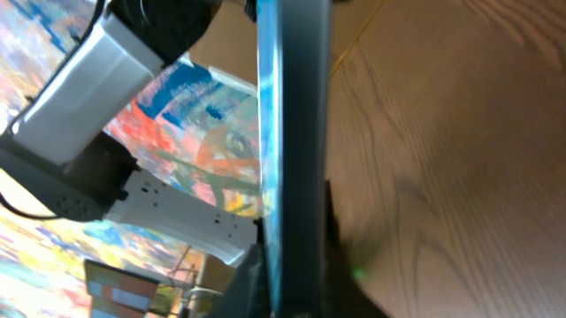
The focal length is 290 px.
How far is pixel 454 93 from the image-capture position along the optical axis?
0.392 metres

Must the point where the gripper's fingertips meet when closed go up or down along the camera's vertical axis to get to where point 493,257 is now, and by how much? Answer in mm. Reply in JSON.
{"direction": "down", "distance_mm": 61}

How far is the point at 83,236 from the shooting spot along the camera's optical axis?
1585mm

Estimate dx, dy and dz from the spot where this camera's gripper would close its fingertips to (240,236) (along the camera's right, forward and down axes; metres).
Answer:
(-0.059, 0.334, 0.083)

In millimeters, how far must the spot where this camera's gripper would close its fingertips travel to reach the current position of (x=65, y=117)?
262

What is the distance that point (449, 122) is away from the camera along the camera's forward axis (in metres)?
0.380

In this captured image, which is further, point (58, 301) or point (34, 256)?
point (58, 301)

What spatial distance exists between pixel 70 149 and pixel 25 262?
2.188 metres

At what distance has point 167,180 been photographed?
4.004ft

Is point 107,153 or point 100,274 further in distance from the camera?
point 100,274

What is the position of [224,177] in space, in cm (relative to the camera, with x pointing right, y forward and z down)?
(-23.2, 119.0, 8.1)

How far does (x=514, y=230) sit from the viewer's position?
0.265 m

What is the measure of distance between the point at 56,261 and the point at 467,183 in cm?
226.6

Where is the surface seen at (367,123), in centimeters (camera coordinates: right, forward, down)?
(17.4, 57.3, -6.9)

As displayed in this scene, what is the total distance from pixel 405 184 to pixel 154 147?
94.7 cm

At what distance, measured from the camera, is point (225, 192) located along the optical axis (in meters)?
1.258

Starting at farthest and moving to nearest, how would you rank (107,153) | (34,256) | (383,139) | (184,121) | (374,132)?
1. (34,256)
2. (184,121)
3. (374,132)
4. (383,139)
5. (107,153)

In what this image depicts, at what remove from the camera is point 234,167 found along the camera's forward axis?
1.151 m

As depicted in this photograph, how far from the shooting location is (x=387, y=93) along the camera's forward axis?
54.4 cm

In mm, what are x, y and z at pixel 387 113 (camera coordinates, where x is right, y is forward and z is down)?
(195, 521, -80)

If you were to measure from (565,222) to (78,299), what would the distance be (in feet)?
9.432

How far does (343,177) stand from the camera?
0.584 meters

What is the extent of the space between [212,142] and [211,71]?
296 millimetres

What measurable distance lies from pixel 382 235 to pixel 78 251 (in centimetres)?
191.7

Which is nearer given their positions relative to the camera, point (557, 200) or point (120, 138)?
point (557, 200)

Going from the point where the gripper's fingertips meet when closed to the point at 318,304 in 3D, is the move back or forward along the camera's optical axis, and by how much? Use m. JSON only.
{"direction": "back", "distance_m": 0.032}

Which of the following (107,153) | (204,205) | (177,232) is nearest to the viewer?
(107,153)
